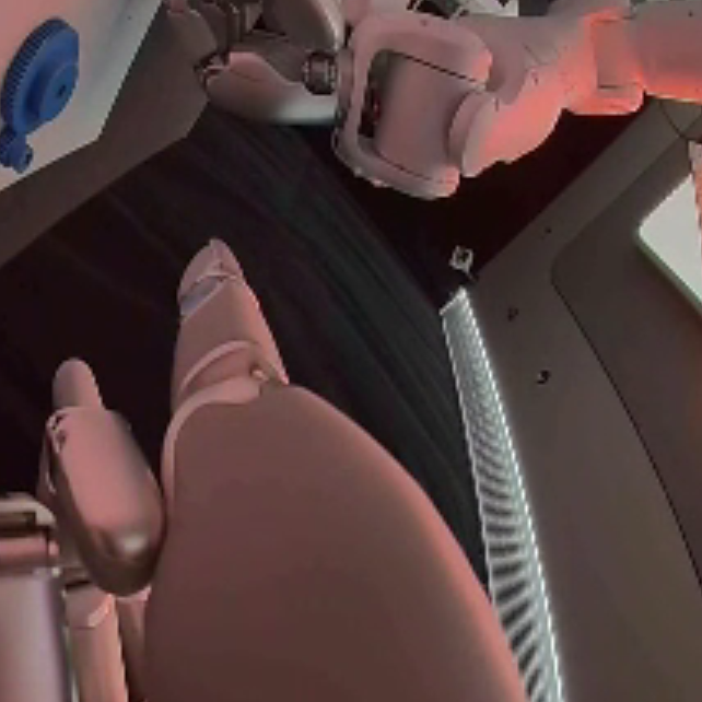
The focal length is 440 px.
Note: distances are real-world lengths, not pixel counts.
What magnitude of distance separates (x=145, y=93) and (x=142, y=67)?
6.3 cm

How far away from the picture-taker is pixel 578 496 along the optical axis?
1.652 meters

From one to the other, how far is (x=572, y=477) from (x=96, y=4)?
75.42 inches

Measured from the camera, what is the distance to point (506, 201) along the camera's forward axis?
280.6cm

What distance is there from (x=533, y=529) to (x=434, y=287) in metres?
1.455

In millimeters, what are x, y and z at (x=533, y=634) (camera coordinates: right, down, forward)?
(699, 752, 1435)

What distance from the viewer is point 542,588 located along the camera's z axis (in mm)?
1533

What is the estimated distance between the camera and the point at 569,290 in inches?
90.83

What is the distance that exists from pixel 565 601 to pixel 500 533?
1.305ft

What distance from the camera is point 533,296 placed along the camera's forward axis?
249.4cm

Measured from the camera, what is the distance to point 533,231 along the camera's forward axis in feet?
9.208

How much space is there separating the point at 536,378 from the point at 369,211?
1.199 m

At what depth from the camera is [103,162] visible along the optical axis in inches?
17.58

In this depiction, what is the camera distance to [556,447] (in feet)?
6.118

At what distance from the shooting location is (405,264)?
279.2 centimetres

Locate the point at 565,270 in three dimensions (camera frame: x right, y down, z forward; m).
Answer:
(1.192, -0.374, 2.405)

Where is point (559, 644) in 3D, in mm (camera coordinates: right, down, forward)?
(775, 747, 1367)

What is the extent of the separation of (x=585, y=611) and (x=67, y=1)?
1757 millimetres
